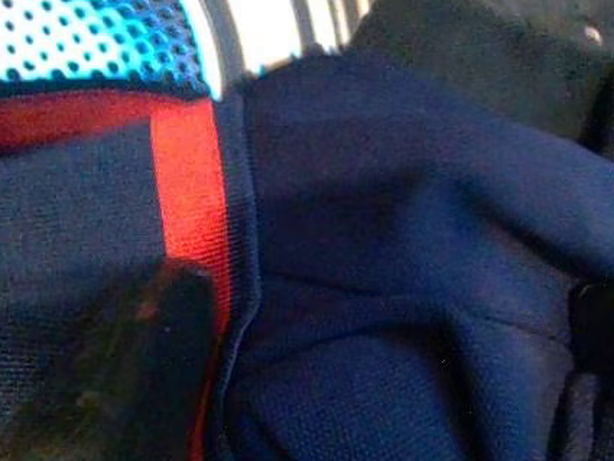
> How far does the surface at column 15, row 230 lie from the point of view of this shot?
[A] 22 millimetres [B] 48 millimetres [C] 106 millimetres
[C] 106 millimetres
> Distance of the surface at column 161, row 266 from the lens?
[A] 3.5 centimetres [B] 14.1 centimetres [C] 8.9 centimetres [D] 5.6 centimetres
[C] 8.9 centimetres
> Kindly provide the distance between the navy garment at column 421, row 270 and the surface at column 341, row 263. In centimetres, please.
1.4 centimetres
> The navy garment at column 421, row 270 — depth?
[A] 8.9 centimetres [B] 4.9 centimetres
[A] 8.9 centimetres
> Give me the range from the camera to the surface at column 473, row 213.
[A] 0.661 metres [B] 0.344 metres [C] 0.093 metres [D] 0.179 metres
[C] 0.093 metres
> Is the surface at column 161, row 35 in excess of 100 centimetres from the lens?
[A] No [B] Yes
[A] No
